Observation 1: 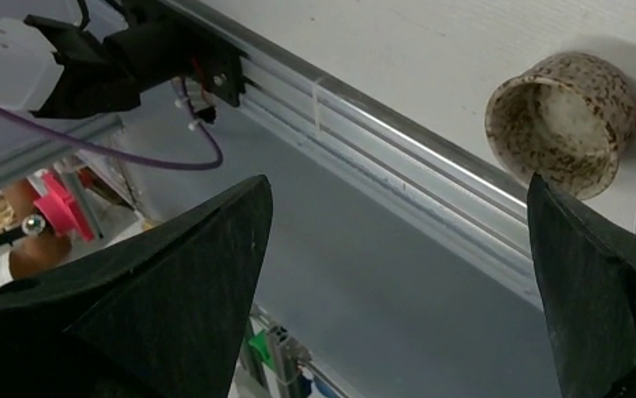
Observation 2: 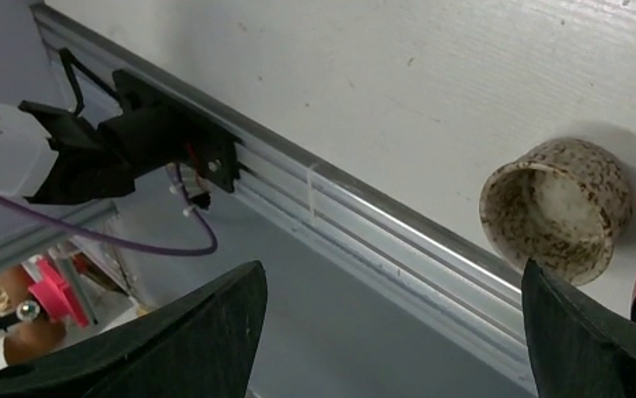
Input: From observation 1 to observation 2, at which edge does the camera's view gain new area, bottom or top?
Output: top
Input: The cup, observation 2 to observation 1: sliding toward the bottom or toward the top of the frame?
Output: toward the top
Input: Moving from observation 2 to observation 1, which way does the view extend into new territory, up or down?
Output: down
